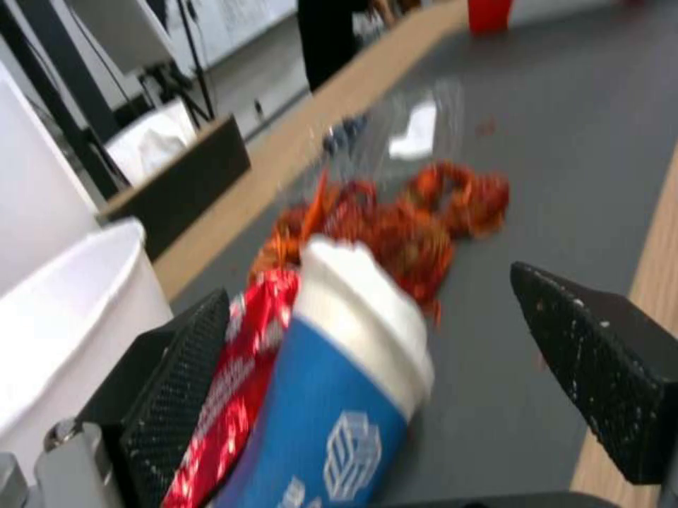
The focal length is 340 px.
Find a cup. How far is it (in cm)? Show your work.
Pixel: (352, 378)
Endpoints: (273, 371), (410, 418)
Size in the image = sqrt((410 - 273)^2 + (418 - 371)^2) = 145 px
Real size: about 6.5 cm
Distance from the camera = focal length * real size / size in the image = 340 * 6.5 / 145 = 15.2 cm
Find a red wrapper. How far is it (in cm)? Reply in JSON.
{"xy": [262, 311], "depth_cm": 19.8}
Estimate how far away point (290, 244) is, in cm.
30.5
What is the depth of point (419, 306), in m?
0.235
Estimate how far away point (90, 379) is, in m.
0.202
